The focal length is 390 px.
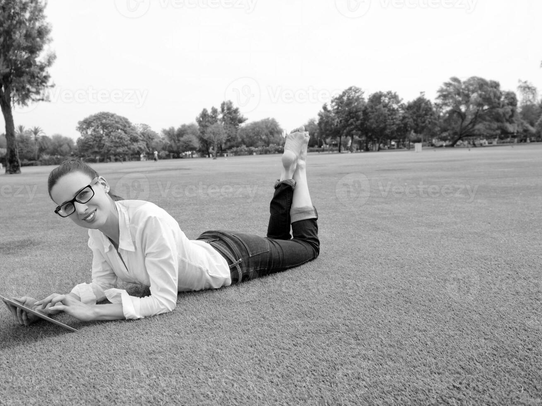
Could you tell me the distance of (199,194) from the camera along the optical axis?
9.30 meters

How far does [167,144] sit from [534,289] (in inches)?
3168

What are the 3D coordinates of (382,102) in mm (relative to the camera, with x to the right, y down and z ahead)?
(17037, -15320, 59525)

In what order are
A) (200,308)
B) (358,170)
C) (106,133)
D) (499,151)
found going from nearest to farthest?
(200,308), (358,170), (499,151), (106,133)

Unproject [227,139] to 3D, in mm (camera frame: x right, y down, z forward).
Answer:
(-8763, -12827, 79252)

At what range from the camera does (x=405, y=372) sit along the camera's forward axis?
5.33 feet

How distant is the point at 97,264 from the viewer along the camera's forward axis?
248cm

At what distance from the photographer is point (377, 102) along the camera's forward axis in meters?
59.8

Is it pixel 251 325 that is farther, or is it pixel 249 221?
pixel 249 221

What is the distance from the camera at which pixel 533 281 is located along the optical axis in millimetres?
2679

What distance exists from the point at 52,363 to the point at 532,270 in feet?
10.4

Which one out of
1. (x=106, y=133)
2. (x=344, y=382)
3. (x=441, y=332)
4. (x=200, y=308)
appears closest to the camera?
(x=344, y=382)

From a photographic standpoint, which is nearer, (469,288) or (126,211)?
(126,211)

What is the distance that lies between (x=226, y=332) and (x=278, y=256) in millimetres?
918

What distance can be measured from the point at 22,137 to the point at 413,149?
7150cm

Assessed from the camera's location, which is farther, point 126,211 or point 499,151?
point 499,151

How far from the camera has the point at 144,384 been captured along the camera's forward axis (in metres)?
1.63

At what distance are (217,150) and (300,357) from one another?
77.7 m

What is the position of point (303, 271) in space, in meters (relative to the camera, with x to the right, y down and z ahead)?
(0.25, 0.54, 3.04)

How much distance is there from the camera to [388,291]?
8.46ft

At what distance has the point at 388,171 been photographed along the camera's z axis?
1473 centimetres

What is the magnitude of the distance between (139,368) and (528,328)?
74.8 inches

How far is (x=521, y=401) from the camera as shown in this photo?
1411 millimetres
